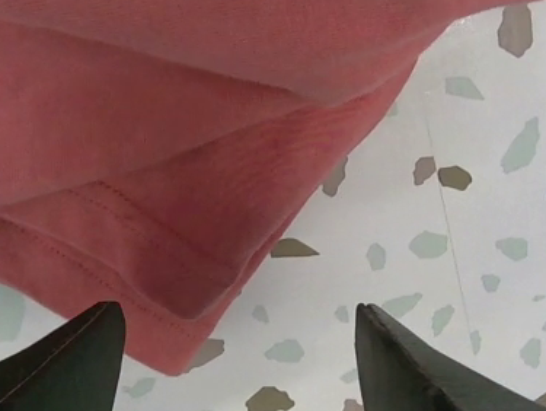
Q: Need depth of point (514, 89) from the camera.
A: The depth is 188 millimeters.
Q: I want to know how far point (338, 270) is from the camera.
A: Estimated at 205 millimeters.
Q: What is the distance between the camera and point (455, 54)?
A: It's roughly 178 millimeters from the lens.
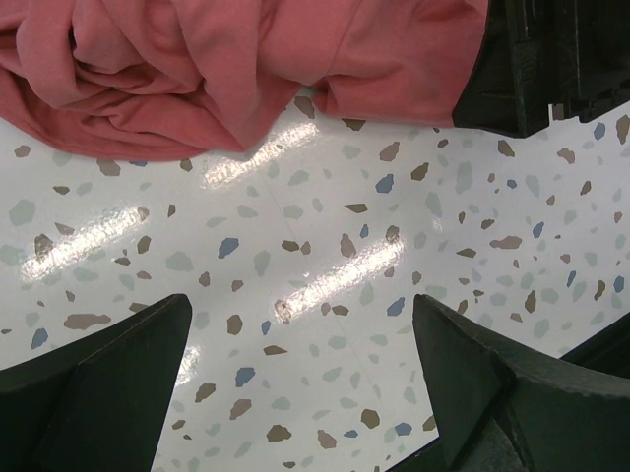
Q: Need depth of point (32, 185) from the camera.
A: The depth is 268 millimeters.
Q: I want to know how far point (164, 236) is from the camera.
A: Estimated at 286 millimeters.
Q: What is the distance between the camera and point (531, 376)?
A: It's roughly 73 millimeters from the lens.
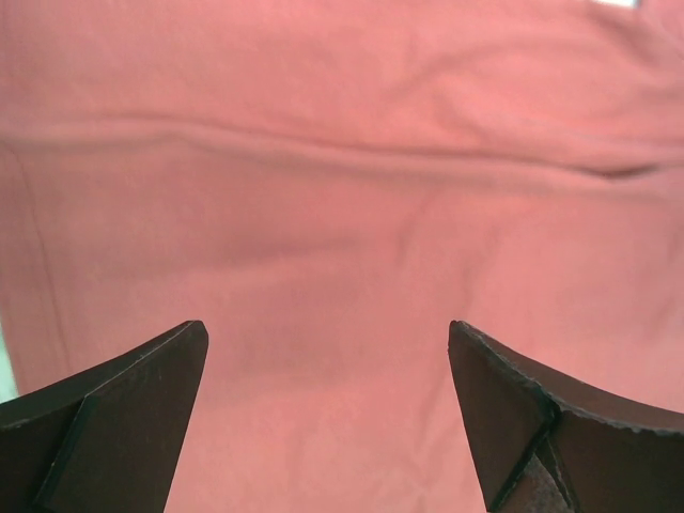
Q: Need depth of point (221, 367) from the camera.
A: The depth is 247 millimeters.
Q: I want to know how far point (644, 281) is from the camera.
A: Estimated at 311 millimeters.
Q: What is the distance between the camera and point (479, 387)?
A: It's roughly 115 millimeters from the lens.
